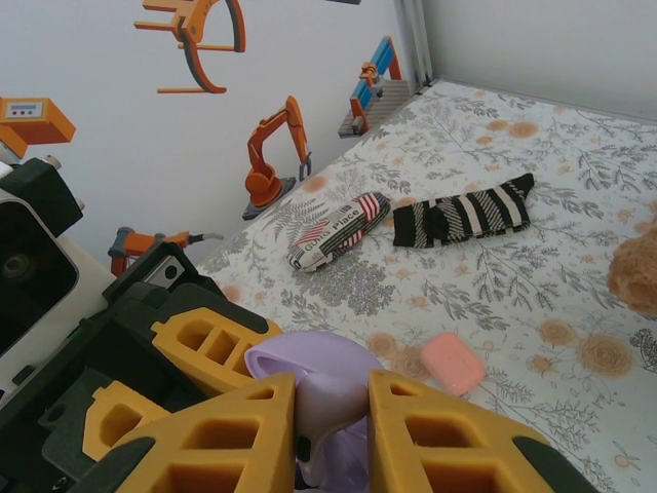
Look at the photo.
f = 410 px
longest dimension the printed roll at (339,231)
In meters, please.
0.160 m
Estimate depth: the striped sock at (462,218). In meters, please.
0.506 m
